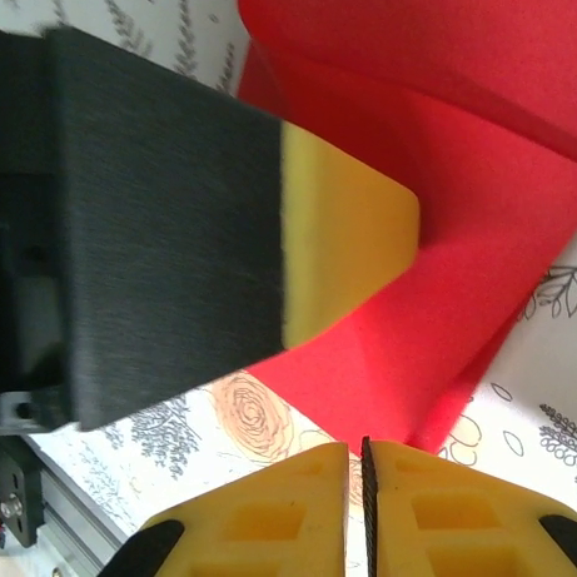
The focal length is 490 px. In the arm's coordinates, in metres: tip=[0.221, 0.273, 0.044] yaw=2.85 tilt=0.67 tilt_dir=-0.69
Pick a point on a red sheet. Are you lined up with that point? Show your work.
Red sheet: at (401, 69)
Spot straight below the gripper: (432, 403)
Gap right in the image ≈ -0.008 m
Gap up in the image ≈ 0.077 m
Image right, in the arm's axes = (cos(yaw), sin(yaw)) = (cos(2.85), sin(2.85)) = (-0.958, 0.287)
Image up, in the arm's axes = (-sin(yaw), cos(yaw)) = (-0.287, -0.958)
Move = gap right × image right + gap up × image up = -0.008 × (-0.958, 0.287) + 0.077 × (-0.287, -0.958) = (-0.014, -0.076) m
New position = tip + move = (0.221, 0.273) + (-0.014, -0.076) = (0.207, 0.197) m
Length of the move = √((-0.014)² + (-0.076)²) = 0.077 m
Lined up (within 0.02 m)? 0.077 ≥ 0.02, so no
